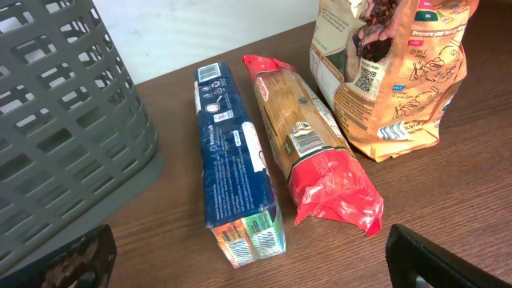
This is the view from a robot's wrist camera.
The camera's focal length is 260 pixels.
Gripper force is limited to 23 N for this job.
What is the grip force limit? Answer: 23 N
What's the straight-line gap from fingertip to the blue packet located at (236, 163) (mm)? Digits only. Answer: 132
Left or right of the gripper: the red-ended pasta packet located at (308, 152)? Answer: right
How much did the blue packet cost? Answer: Can't tell from the photo
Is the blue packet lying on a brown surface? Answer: Yes, it is
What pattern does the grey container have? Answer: Rows of small holes
